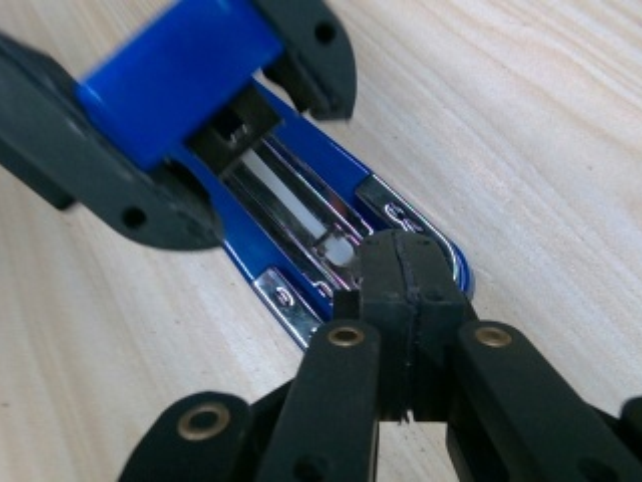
> How far is the chrome staple channel @ (303, 215) from me, looking through this camera?
~5.8 in
> Let me know the depth of the spot at pixel (540, 29).
~6.4 in
> When you look at this photo, can you tell me which of the two, the spot at pixel (15, 250) or the spot at pixel (143, 356), is positioned farther away from the camera that took it?
The spot at pixel (15, 250)
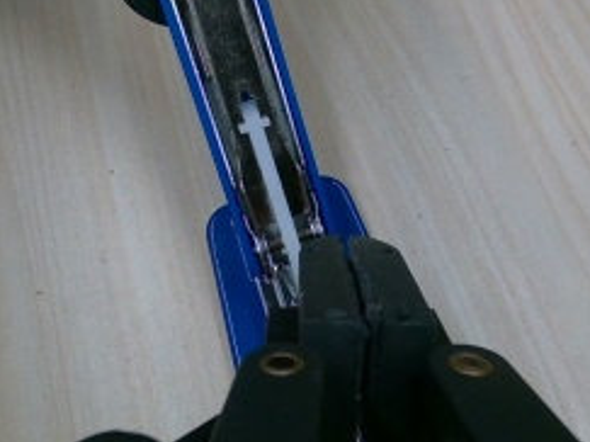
> How far is the spot at pixel (244, 105) from me, looking through this camera?
~4.7 in
> Let me know the depth of the spot at pixel (35, 397).
~6.4 in
> When you look at this photo, can you tell me which of the two, the white plastic pusher @ (270, 180) or the spot at pixel (404, 69), is positioned farther away from the camera that took it?
The spot at pixel (404, 69)
